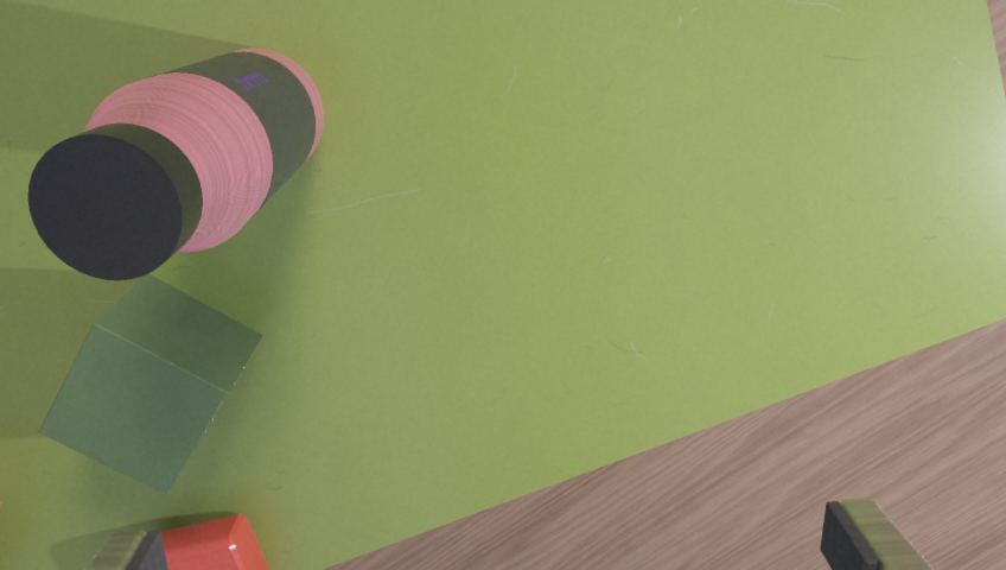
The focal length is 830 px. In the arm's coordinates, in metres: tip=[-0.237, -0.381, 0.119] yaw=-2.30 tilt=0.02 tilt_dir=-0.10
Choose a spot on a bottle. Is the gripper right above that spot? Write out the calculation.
Bottle: pixel (174, 163)
Spot straight below the gripper: (489, 224)
Offset right in the image ≈ -0.062 m
Offset up in the image ≈ 0.049 m
Image right, in the arm's axes = (cos(yaw), sin(yaw)) = (cos(-2.30), sin(-2.30)) = (-0.666, -0.746)
Image up, in the arm's axes = (-sin(yaw), cos(yaw)) = (0.746, -0.666)
Move = offset right × image right + offset up × image up = -0.062 × (-0.666, -0.746) + 0.049 × (0.746, -0.666) = (0.078, 0.014) m
Goal = tip + move = (-0.237, -0.381) + (0.078, 0.014) = (-0.159, -0.367) m
Length of the move = √(0.078² + 0.014²) = 0.079 m
Lined up (within 0.02 m)? 0.079 ≥ 0.02, so no
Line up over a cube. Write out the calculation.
Cube: pixel (150, 382)
Spot straight below the gripper: (489, 224)
Offset right in the image ≈ -0.110 m
Offset up in the image ≈ -0.035 m
Image right, in the arm's axes = (cos(yaw), sin(yaw)) = (cos(-2.30), sin(-2.30)) = (-0.666, -0.746)
Image up, in the arm's axes = (-sin(yaw), cos(yaw)) = (0.746, -0.666)
Move = offset right × image right + offset up × image up = -0.110 × (-0.666, -0.746) + (-0.035) × (0.746, -0.666) = (0.047, 0.105) m
Goal = tip + move = (-0.237, -0.381) + (0.047, 0.105) = (-0.190, -0.276) m
Length of the move = √(0.047² + 0.105²) = 0.115 m
Lined up to begin with (within 0.02 m)? 0.115 ≥ 0.02, so no
